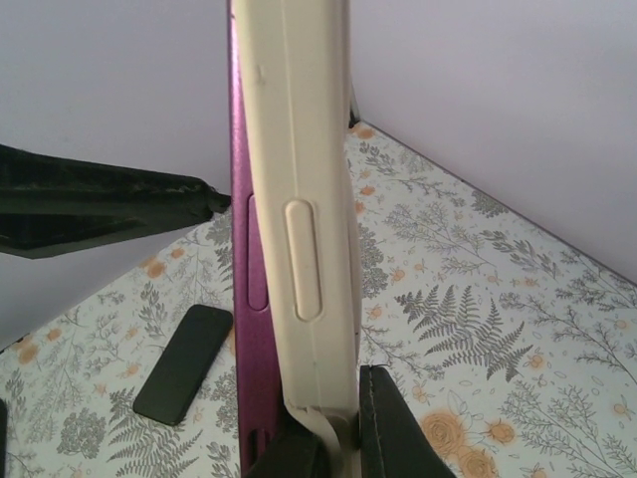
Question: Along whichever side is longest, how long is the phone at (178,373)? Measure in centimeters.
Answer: 14.6

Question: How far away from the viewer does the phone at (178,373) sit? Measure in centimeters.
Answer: 51.2

